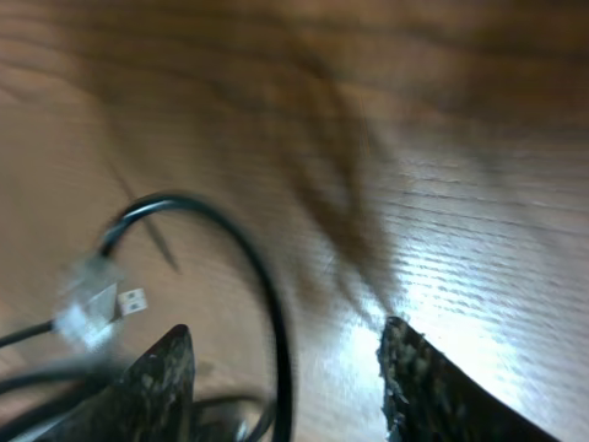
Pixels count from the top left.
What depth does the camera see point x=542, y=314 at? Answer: Approximately 139 mm.
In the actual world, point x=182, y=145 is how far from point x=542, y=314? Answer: Around 167 mm, point to point.
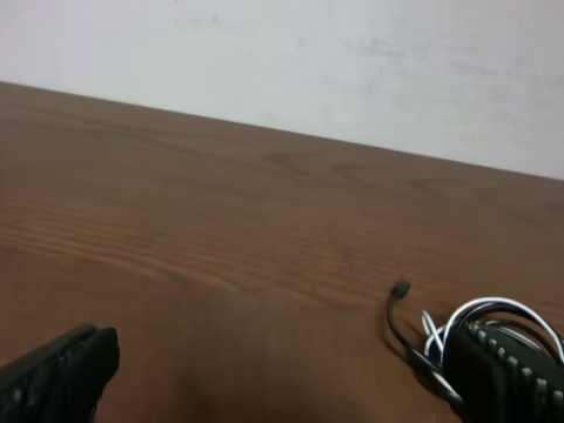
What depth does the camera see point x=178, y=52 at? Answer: Approximately 555 mm.
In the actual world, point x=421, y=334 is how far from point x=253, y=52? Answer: Around 432 mm, point to point.
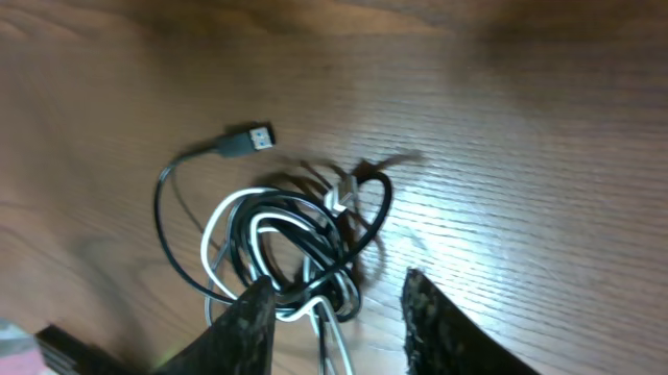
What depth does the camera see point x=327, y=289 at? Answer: Approximately 202 mm.
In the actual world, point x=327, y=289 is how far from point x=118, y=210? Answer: Around 227 mm, point to point.
